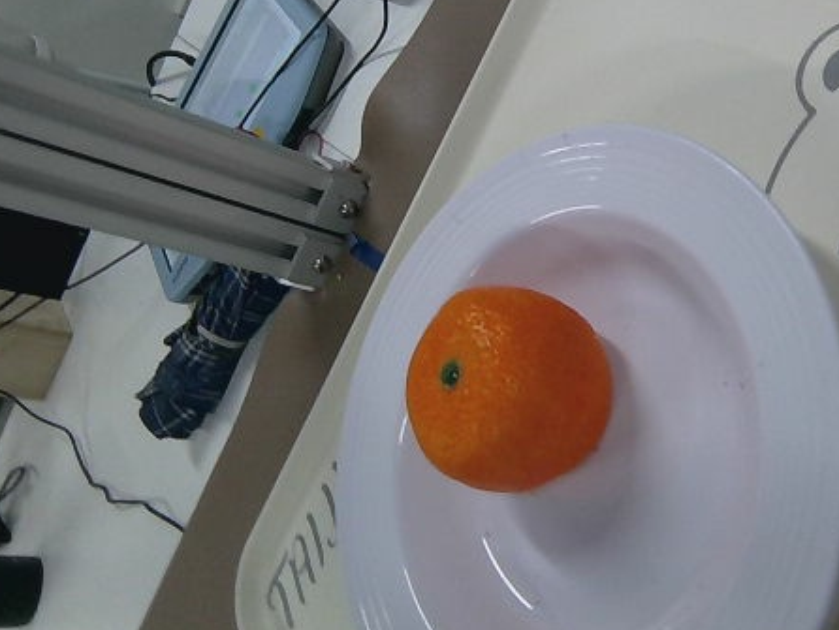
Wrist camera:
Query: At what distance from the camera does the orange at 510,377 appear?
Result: about 27.6 centimetres
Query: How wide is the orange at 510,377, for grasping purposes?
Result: about 6.8 centimetres
